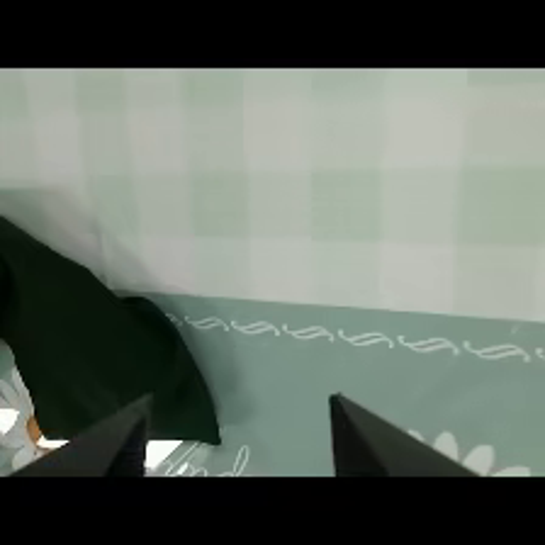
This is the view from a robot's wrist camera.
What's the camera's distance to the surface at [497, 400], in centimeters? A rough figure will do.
The surface at [497, 400] is at a depth of 32 cm.
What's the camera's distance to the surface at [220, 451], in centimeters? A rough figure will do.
The surface at [220, 451] is at a depth of 41 cm.
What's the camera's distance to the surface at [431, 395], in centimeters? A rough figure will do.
The surface at [431, 395] is at a depth of 34 cm.
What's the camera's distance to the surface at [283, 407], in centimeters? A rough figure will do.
The surface at [283, 407] is at a depth of 38 cm.
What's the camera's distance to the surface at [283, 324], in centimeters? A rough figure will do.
The surface at [283, 324] is at a depth of 36 cm.
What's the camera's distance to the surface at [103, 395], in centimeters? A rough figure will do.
The surface at [103, 395] is at a depth of 42 cm.
